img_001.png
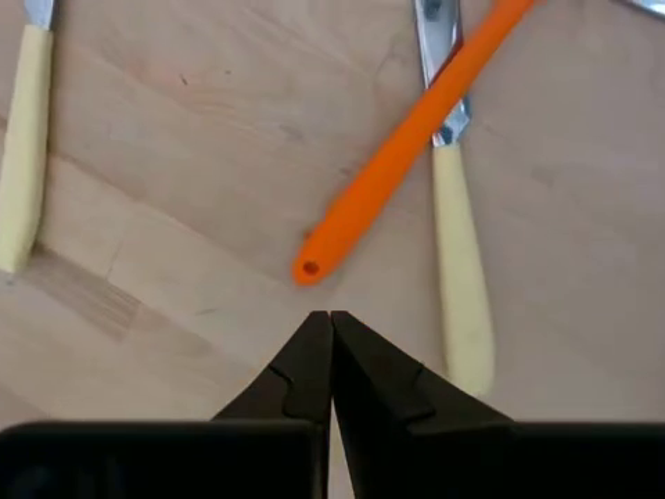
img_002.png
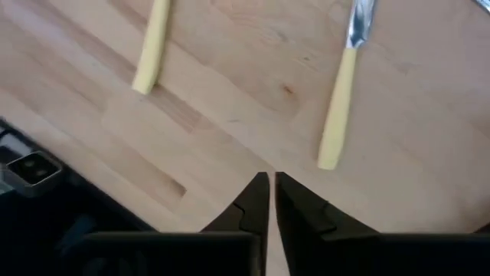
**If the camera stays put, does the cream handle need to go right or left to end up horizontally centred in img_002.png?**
left

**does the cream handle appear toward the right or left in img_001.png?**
left

